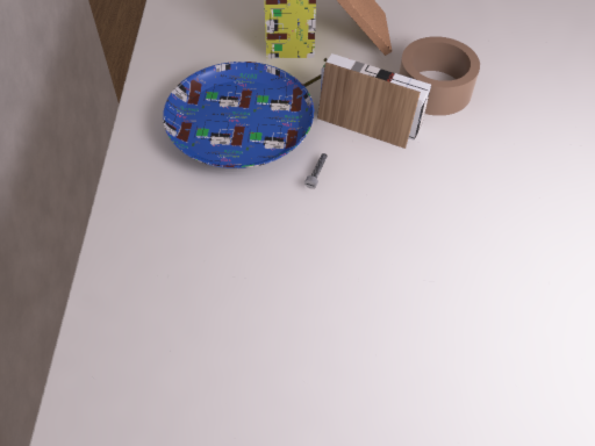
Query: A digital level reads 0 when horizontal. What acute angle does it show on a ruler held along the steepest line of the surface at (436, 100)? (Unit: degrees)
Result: 90 deg
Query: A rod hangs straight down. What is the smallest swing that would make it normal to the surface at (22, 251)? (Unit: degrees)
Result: 90 deg
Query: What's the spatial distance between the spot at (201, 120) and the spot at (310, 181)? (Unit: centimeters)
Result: 17.5 centimeters
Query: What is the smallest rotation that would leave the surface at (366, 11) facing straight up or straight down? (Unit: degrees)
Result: 51 deg
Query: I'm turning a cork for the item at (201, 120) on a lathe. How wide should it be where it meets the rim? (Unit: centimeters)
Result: 18.5 centimeters
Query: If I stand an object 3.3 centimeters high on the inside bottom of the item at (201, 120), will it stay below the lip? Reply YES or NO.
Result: NO
